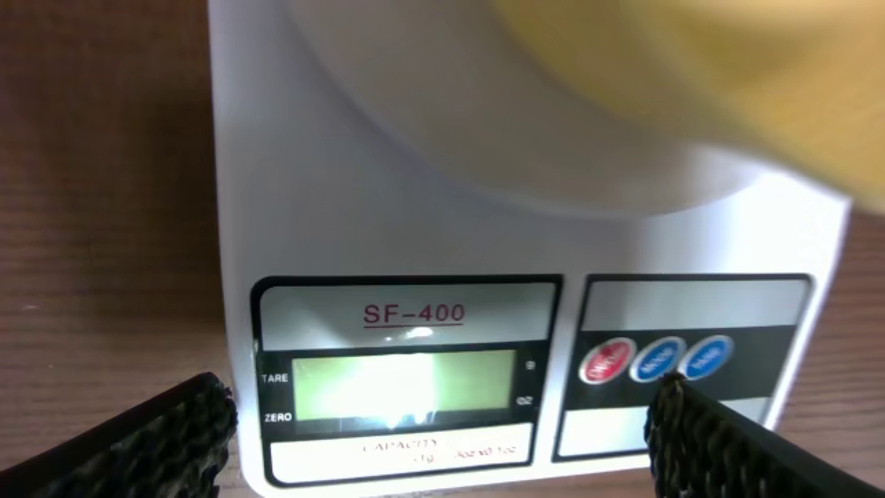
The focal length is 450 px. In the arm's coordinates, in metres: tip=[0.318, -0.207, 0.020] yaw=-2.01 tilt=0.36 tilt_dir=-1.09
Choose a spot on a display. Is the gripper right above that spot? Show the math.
Display: pixel (392, 388)
Spot straight below the gripper: (432, 386)
Gap right in the picture ≈ -0.010 m
Gap up in the picture ≈ 0.001 m
Picture right, in the arm's axes = (cos(yaw), sin(yaw)) = (cos(-2.01), sin(-2.01)) = (-0.425, -0.905)
Picture up, in the arm's axes = (-sin(yaw), cos(yaw)) = (0.905, -0.425)
Move = gap right × picture right + gap up × picture up = -0.010 × (-0.425, -0.905) + 0.001 × (0.905, -0.425) = (0.005, 0.009) m
Goal = tip + move = (0.318, -0.207) + (0.005, 0.009) = (0.323, -0.198) m
Distance to move = √(0.005² + 0.009²) = 0.010 m
Lined up (within 0.02 m)? 0.010 < 0.02, so yes
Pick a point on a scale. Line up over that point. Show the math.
Scale: pixel (465, 318)
Spot straight below the gripper: (432, 386)
Gap right in the picture ≈ 0.006 m
Gap up in the picture ≈ 0.017 m
Picture right, in the arm's axes = (cos(yaw), sin(yaw)) = (cos(-2.01), sin(-2.01)) = (-0.425, -0.905)
Picture up, in the arm's axes = (-sin(yaw), cos(yaw)) = (0.905, -0.425)
Move = gap right × picture right + gap up × picture up = 0.006 × (-0.425, -0.905) + 0.017 × (0.905, -0.425) = (0.013, -0.013) m
Goal = tip + move = (0.318, -0.207) + (0.013, -0.013) = (0.331, -0.220) m
Distance to move = √(0.013² + (-0.013)²) = 0.018 m
Lined up already (within 0.02 m)? 0.018 < 0.02, so yes
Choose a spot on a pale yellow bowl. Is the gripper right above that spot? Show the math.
Pale yellow bowl: pixel (751, 75)
Spot straight below the gripper: (432, 386)
Gap right in the picture ≈ 0.054 m
Gap up in the picture ≈ 0.068 m
Picture right, in the arm's axes = (cos(yaw), sin(yaw)) = (cos(-2.01), sin(-2.01)) = (-0.425, -0.905)
Picture up, in the arm's axes = (-sin(yaw), cos(yaw)) = (0.905, -0.425)
Move = gap right × picture right + gap up × picture up = 0.054 × (-0.425, -0.905) + 0.068 × (0.905, -0.425) = (0.039, -0.078) m
Goal = tip + move = (0.318, -0.207) + (0.039, -0.078) = (0.357, -0.285) m
Distance to move = √(0.039² + (-0.078)²) = 0.087 m
Lined up (within 0.02 m)? 0.087 ≥ 0.02, so no
